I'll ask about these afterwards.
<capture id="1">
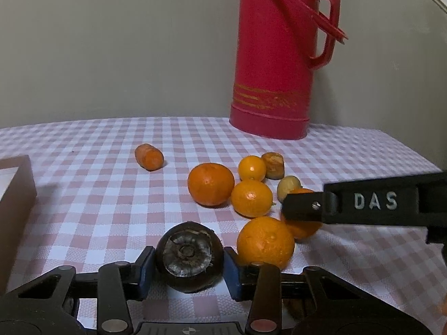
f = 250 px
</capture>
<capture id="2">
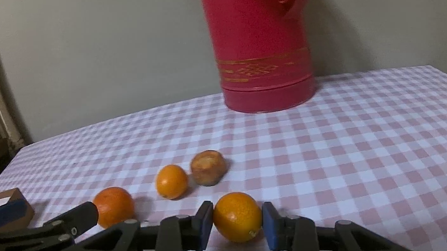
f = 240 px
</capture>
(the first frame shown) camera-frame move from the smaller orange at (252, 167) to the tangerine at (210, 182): 4.7cm left, 1.7cm down and 4.2cm back
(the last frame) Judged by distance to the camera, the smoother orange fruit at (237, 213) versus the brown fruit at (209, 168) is closer.
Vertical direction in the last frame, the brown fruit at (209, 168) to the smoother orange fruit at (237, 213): down.
